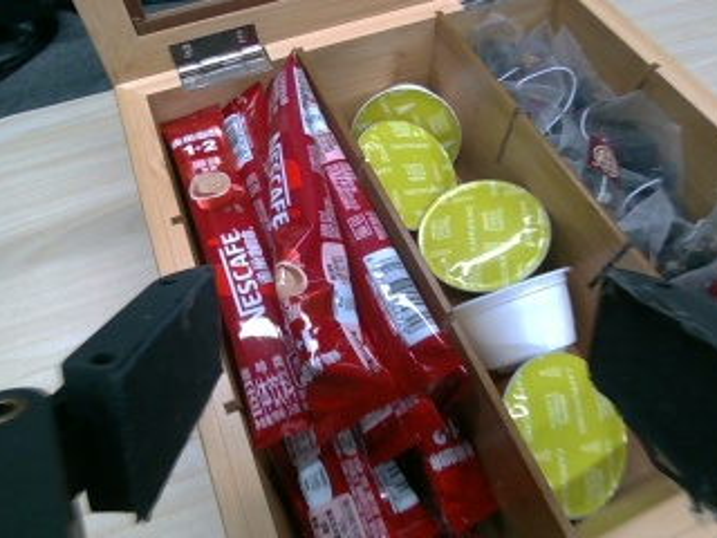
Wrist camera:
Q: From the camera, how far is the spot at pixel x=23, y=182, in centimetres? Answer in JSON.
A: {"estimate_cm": 27.5}
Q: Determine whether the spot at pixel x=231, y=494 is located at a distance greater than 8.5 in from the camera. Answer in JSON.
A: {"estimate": false}
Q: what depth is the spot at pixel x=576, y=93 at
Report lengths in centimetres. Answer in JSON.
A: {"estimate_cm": 22.5}
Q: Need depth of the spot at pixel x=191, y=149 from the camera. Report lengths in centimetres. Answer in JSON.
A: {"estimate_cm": 19.7}
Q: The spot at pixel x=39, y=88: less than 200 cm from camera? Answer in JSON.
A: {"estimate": true}
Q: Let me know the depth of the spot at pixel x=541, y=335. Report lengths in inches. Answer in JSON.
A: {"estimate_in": 6.9}
